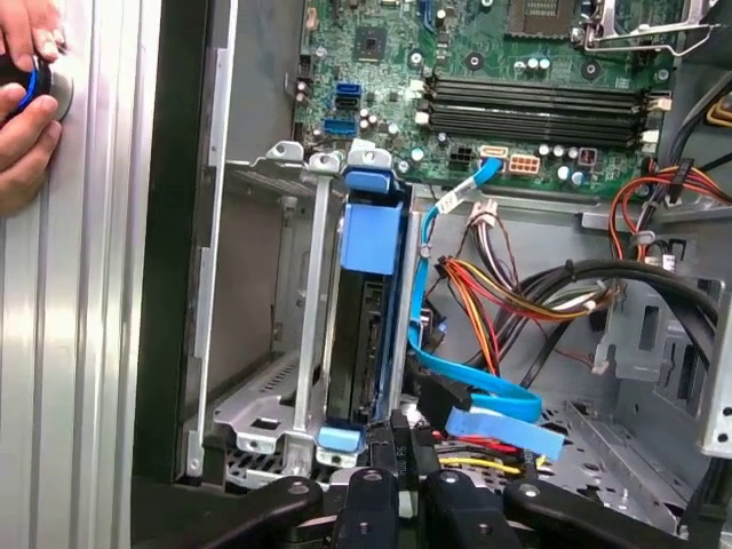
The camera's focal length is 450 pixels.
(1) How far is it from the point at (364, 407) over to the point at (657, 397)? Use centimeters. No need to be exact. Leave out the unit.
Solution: 19
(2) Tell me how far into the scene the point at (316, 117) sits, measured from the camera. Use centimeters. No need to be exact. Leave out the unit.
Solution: 32
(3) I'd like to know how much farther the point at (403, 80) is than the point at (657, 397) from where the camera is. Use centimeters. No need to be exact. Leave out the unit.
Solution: 4
